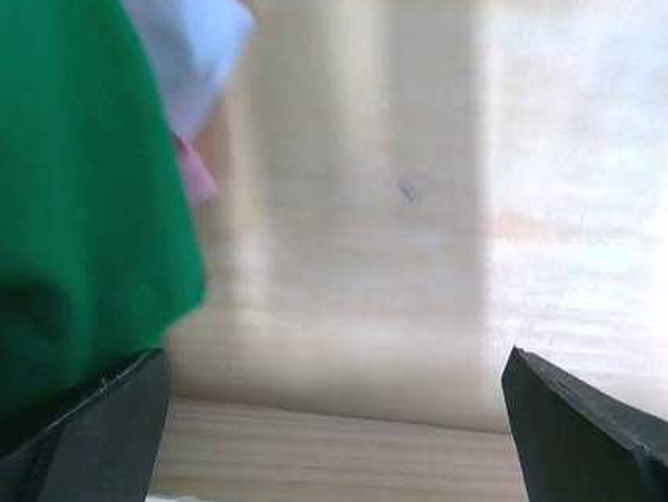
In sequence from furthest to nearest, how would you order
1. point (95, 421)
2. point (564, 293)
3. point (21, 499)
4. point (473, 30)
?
point (564, 293)
point (473, 30)
point (95, 421)
point (21, 499)

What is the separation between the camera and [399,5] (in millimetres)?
162

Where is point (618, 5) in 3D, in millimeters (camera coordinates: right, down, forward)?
(71, -61, 158)

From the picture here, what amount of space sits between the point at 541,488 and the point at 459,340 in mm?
76

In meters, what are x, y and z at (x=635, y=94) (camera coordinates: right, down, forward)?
(0.079, -0.041, 0.164)

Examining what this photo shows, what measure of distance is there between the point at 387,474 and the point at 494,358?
0.166 ft

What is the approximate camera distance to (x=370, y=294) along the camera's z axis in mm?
189

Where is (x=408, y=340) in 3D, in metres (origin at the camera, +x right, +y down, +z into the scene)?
(0.023, 0.028, 0.195)

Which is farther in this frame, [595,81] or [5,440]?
[595,81]

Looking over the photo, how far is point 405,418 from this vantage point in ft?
0.674

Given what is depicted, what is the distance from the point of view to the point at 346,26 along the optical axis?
16.4 centimetres

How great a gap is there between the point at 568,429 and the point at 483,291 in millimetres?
83

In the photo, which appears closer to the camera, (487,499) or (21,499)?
(21,499)

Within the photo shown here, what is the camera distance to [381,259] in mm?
185

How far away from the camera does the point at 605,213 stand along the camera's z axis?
17.5cm

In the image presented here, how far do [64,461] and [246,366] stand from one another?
108 millimetres

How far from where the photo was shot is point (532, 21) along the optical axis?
0.161m

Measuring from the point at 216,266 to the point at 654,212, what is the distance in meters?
0.128

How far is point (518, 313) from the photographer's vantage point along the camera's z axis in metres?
0.189

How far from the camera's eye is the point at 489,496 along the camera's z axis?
0.169 meters

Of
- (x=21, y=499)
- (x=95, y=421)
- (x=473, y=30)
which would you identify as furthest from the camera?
(x=473, y=30)

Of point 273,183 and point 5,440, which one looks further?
point 273,183

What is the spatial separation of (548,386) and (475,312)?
0.073 meters
